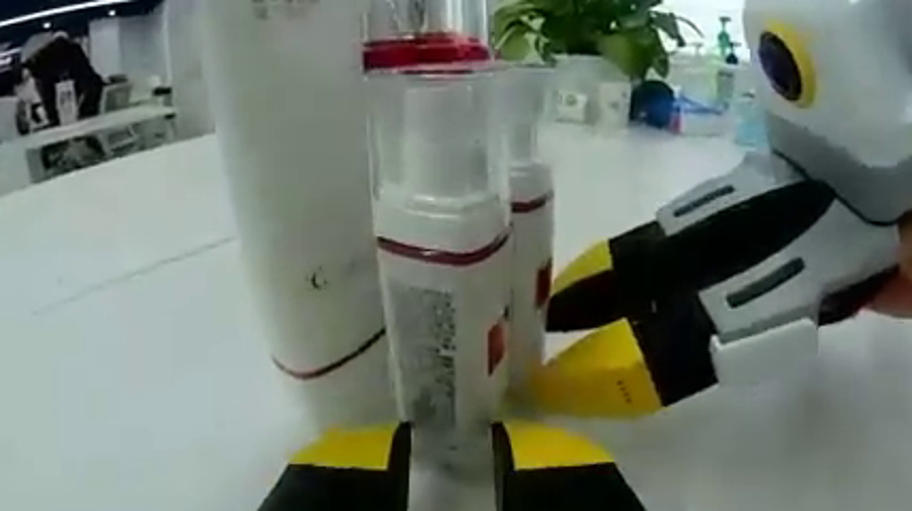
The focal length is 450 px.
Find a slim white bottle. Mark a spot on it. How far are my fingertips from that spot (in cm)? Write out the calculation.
Where the fingertips would meet: at (437, 385), depth ≈ 12.4 cm
Slim white bottle: at (442, 211), depth ≈ 9.6 cm
Forward = object depth - fingertip depth = 9.6 - 12.4 = -2.8 cm
Right of the fingertips ≈ 0.2 cm
Down from the fingertips ≈ -5.0 cm
Distance = √(forward² + right² + down²) = √((-2.8)² + 0.2² + (-5.0)²) = 5.7 cm
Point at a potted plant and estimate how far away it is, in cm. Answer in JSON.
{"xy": [589, 5], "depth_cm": 73.2}
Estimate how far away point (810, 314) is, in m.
0.086
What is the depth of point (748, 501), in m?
0.099
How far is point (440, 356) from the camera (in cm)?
10.9
